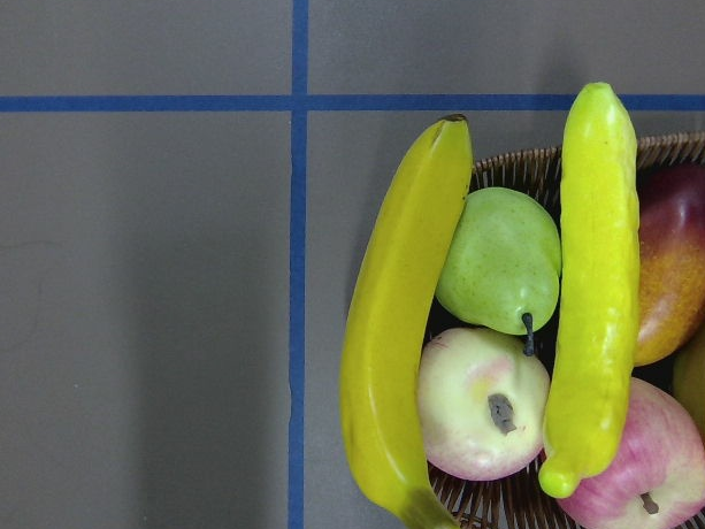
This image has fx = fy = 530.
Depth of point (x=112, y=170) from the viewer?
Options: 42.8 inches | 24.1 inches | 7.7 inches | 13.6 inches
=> 13.6 inches
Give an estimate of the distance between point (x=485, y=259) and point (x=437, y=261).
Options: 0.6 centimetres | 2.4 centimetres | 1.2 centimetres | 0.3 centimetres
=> 2.4 centimetres
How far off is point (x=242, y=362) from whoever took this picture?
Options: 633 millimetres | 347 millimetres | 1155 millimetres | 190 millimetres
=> 347 millimetres
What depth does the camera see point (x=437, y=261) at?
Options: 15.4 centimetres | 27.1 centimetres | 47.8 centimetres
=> 27.1 centimetres
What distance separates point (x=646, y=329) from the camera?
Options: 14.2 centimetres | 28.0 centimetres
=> 28.0 centimetres
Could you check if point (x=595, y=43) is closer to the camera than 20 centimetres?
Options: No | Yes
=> No
